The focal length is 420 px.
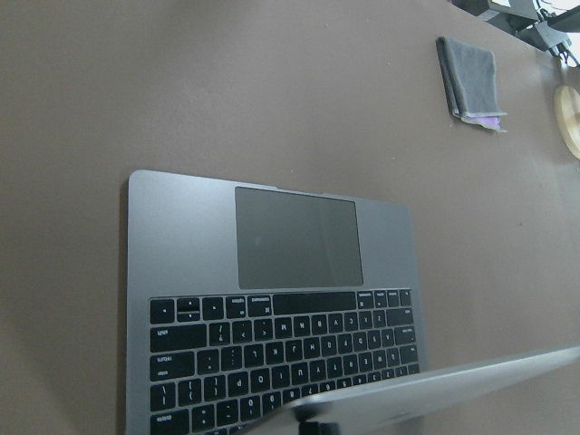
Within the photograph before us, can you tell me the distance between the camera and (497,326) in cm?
54.9

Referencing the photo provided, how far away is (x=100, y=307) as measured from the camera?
28.3 centimetres

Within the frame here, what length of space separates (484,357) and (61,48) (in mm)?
544

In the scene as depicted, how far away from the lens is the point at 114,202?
30.2cm

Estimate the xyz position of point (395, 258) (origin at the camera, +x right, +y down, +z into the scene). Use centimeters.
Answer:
(11.2, 4.1, 44.9)

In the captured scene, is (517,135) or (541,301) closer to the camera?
(541,301)

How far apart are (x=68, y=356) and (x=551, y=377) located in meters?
0.629

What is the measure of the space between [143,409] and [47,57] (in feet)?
0.825

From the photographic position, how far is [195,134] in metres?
0.351

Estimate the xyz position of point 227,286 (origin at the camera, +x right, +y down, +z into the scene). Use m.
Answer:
(-0.050, 0.052, 0.330)

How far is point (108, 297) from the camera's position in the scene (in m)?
0.287

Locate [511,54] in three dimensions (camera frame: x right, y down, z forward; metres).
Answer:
(0.389, -0.291, 0.739)

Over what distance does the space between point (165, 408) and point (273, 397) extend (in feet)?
0.283

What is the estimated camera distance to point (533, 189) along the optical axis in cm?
68.3

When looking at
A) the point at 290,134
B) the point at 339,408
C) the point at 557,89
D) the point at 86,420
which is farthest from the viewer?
the point at 557,89

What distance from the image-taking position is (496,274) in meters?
0.570

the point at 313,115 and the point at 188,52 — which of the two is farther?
the point at 313,115

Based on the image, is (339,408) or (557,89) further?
(557,89)

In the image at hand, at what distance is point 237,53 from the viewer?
393 millimetres

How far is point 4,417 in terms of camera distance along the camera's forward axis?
243 millimetres

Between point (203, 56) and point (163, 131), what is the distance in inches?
3.37

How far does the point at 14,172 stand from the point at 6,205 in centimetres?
2.2

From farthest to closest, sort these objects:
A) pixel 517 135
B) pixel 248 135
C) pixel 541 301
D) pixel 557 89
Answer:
pixel 557 89
pixel 517 135
pixel 541 301
pixel 248 135
